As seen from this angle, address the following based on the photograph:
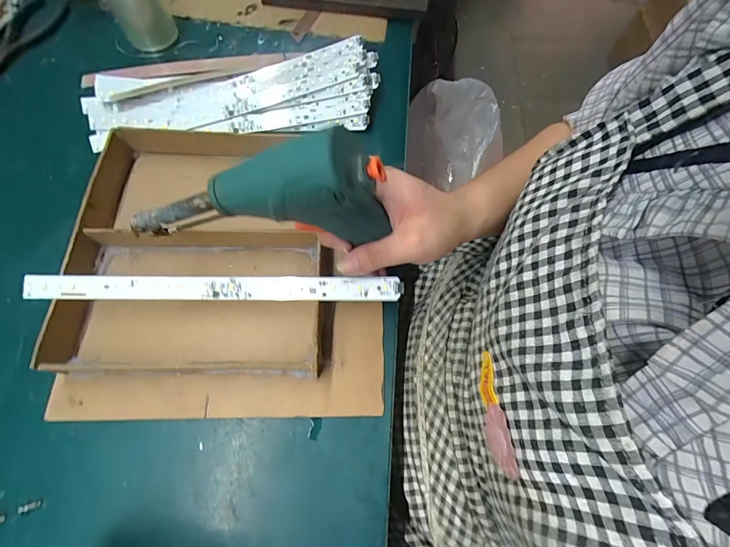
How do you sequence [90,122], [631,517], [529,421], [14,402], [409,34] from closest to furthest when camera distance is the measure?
1. [631,517]
2. [529,421]
3. [14,402]
4. [90,122]
5. [409,34]

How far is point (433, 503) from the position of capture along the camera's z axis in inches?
11.43

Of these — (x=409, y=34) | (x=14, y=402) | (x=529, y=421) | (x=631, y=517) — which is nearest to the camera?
(x=631, y=517)

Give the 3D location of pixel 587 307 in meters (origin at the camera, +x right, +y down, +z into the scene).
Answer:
(0.106, 0.016, 0.169)

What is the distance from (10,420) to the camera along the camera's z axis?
27.2cm

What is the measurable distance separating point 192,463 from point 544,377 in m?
0.25

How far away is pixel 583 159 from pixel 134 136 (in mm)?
385

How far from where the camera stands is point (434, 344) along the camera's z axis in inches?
12.65

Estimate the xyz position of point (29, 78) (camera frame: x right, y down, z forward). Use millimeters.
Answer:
(-378, -219, 400)

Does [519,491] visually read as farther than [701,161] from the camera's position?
Yes

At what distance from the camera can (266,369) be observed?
287mm

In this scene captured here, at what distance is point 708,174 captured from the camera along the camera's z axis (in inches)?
6.10

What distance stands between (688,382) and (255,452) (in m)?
0.26

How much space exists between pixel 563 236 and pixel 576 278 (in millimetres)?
29

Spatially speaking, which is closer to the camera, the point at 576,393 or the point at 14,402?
the point at 576,393

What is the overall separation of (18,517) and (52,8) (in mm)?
545

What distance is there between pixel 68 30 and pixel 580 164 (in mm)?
578

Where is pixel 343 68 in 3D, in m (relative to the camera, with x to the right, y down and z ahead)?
(-0.024, -0.222, 0.386)

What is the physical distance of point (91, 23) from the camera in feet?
1.40

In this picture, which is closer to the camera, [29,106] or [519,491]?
[519,491]

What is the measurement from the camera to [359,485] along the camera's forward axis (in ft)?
0.86

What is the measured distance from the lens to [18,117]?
1.244 ft

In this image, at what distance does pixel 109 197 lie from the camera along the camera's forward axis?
32.9 centimetres
